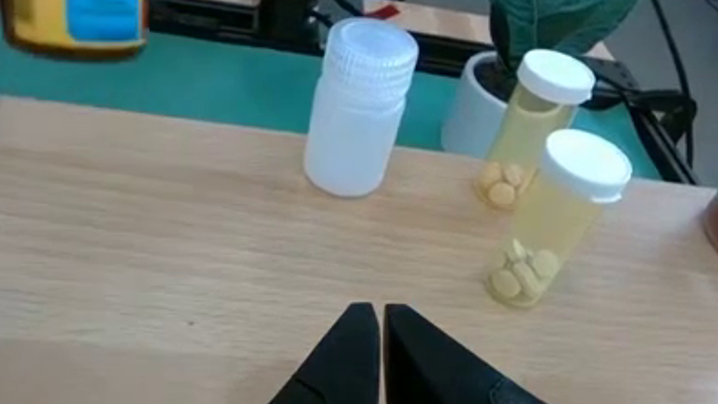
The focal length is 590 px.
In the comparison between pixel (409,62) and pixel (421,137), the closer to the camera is pixel (409,62).
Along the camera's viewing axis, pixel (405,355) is 3.4 inches out.
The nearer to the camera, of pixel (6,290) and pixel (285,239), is pixel (6,290).
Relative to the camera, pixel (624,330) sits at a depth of 8.3 inches.
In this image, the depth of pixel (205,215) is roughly 8.4 inches.
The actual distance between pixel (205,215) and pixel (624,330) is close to 6.1 inches.
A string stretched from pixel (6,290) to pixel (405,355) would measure 5.6 inches.
